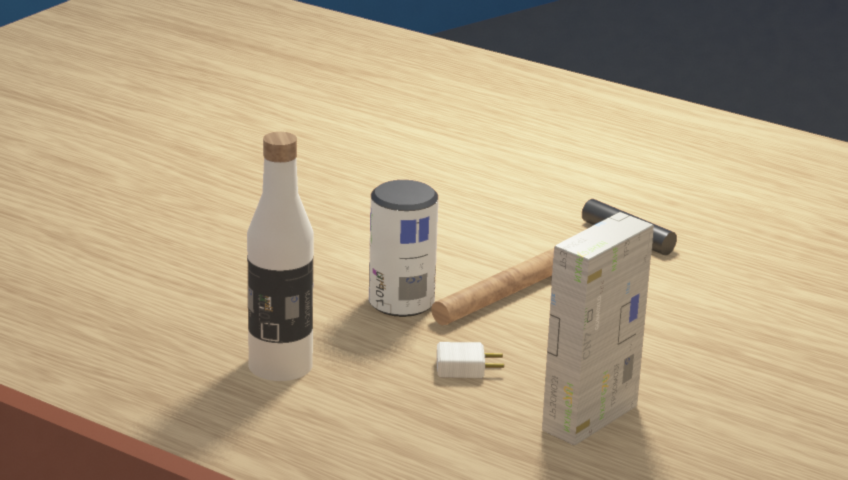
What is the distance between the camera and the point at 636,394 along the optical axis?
5.850 ft

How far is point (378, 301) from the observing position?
75.93 inches

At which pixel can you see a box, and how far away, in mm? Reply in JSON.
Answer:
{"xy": [596, 326], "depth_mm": 1690}

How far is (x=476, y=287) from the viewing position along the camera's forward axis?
6.353 ft

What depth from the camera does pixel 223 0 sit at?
2.740 m

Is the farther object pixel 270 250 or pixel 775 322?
pixel 775 322

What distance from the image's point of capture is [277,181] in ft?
5.705

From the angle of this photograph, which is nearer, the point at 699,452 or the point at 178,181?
the point at 699,452

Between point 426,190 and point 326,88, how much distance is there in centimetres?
58.4

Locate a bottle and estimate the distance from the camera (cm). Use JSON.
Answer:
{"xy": [280, 269], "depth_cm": 176.1}

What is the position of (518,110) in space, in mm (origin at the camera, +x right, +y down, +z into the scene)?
(116, -159, 2414)

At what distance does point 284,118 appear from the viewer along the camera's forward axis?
7.773 feet

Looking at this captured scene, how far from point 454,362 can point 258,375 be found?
182mm

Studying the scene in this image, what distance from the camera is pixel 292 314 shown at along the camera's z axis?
5.855 ft

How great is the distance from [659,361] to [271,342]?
0.371 meters

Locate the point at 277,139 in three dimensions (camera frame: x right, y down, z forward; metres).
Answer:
(-0.129, -0.089, 1.734)

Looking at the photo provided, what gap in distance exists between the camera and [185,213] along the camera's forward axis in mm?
2125

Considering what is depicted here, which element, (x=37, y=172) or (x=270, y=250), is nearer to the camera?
(x=270, y=250)

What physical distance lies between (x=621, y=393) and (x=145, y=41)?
106.7 cm
